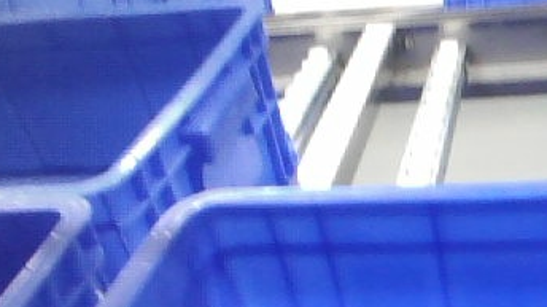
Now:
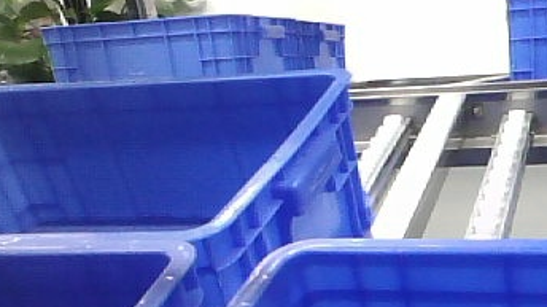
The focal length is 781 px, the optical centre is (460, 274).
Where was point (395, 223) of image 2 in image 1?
[321, 167]
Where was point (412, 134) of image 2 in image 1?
[339, 70]
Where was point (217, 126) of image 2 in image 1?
[121, 65]
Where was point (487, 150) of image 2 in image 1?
[419, 85]
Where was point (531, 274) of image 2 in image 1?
[460, 222]
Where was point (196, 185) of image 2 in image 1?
[104, 130]
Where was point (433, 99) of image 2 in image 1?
[359, 32]
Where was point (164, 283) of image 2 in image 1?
[54, 244]
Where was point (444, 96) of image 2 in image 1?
[371, 28]
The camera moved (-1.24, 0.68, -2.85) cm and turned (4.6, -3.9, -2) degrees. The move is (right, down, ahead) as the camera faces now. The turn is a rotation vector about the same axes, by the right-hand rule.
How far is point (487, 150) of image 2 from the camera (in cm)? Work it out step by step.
Match in image 1: (419, 85)
Lens distortion: small
Without the rotation = (419, 85) rotated by (-4.6, 3.9, 2) degrees = (478, 150)
Parallax in x = 478 - 487 = -9 px, too small to triangulate
Estimated depth ~ 108.4 cm
